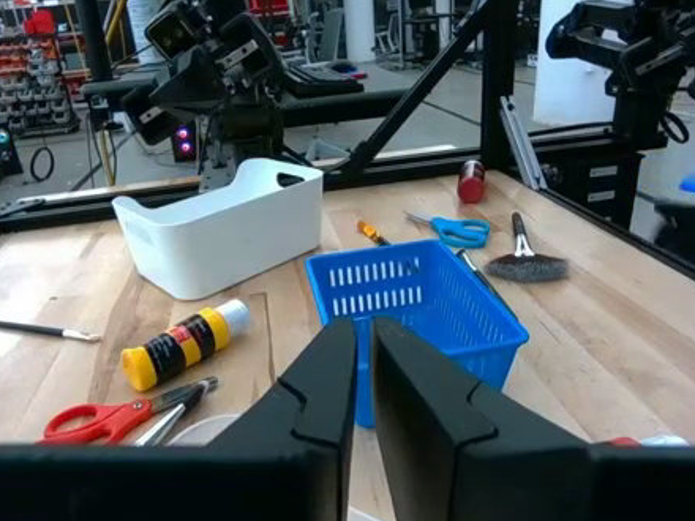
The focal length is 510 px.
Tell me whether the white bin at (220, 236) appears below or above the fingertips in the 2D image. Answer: In the 2D image, the white bin at (220, 236) is above the fingertips.
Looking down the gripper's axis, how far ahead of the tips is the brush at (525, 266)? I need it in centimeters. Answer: That'd be 33.5 centimeters.
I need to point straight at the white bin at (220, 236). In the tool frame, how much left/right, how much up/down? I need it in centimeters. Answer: Aligning the claw with the white bin at (220, 236) in the gripper's own frame takes 10.2 centimeters left and 9.9 centimeters down.
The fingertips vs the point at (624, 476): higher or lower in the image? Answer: In the image, the fingertips appear higher than the point at (624, 476).
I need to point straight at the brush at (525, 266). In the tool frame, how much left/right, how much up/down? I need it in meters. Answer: The alignment correction needed for the brush at (525, 266) in the end effector's frame is 0.178 meters right and 0.120 meters down.
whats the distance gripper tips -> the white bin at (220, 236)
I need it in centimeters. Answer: The fingertips are 38.4 centimeters from the white bin at (220, 236).
